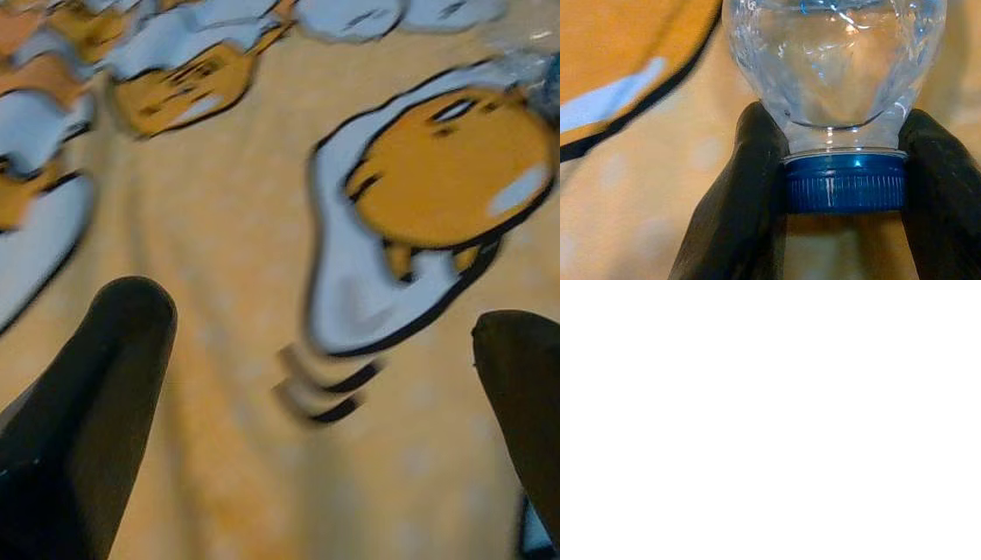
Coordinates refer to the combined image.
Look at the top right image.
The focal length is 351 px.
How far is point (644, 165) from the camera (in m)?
0.104
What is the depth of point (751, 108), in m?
0.104
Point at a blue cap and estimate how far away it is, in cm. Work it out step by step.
Position in the image: (845, 180)
Endpoints: (844, 152), (847, 213)
Apparent size = √((847 − 844)² + (213 − 152)²) = 61 px
Real size ≈ 1.3 cm
Distance from the camera = focal length × real size ÷ apparent size = 351 × 1.3 ÷ 61 = 7.5 cm
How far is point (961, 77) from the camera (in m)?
0.096
